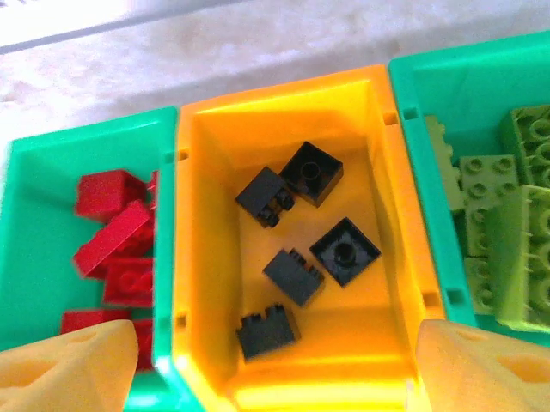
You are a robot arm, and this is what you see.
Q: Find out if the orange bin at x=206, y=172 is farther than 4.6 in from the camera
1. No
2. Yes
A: 2.
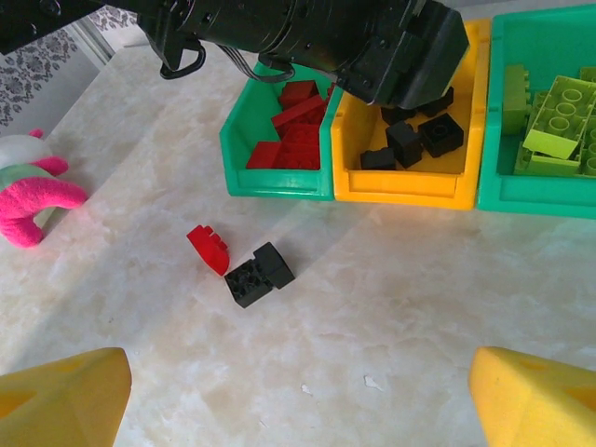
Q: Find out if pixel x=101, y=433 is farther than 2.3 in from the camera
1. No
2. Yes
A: 2.
